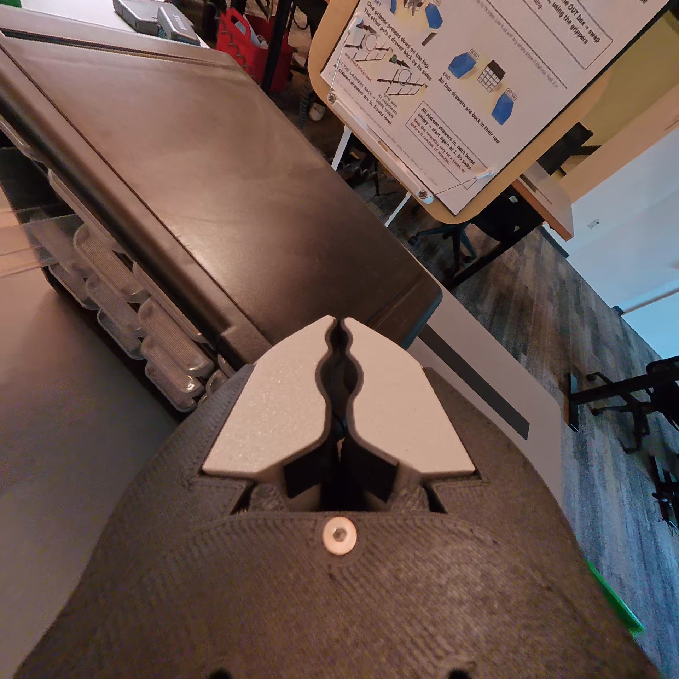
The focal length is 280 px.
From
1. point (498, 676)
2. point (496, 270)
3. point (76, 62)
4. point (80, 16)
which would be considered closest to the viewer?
point (498, 676)

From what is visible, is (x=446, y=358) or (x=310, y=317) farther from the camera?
(x=446, y=358)

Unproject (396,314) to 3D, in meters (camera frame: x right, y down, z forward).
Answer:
(0.035, -0.015, 0.175)

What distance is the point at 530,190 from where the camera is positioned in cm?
134.0

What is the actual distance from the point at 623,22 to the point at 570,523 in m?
2.095

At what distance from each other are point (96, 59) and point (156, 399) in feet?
0.821

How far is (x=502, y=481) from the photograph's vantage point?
2.46 inches

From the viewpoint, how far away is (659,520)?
2.042 metres

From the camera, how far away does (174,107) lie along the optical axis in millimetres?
162

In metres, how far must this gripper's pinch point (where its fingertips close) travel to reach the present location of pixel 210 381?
0.094

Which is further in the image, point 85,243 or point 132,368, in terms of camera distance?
point 132,368

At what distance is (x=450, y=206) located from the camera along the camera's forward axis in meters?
0.423

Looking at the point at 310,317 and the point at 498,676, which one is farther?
the point at 310,317

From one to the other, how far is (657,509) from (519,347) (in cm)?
154.3

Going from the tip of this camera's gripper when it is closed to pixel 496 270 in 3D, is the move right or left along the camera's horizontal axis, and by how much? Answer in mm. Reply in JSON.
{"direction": "right", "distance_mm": 1447}

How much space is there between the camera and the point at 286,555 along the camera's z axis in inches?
1.87

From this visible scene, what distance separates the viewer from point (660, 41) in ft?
11.933

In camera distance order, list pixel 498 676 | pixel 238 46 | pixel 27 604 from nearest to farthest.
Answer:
pixel 498 676 < pixel 27 604 < pixel 238 46

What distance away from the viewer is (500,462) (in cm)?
6.7

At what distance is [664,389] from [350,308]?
3067 millimetres

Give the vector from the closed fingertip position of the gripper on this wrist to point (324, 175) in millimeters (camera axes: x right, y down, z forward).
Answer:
(-10, -109, 58)

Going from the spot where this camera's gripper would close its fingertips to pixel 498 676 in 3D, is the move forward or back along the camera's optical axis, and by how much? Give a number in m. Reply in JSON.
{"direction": "back", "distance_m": 0.108}

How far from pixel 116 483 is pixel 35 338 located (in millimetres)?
150

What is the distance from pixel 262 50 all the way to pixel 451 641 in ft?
8.493

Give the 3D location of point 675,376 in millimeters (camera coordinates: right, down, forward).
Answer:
(2043, 227, 1733)

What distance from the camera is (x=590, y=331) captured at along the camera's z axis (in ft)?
10.233

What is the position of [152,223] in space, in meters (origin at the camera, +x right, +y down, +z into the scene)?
(-0.081, -0.051, 0.124)
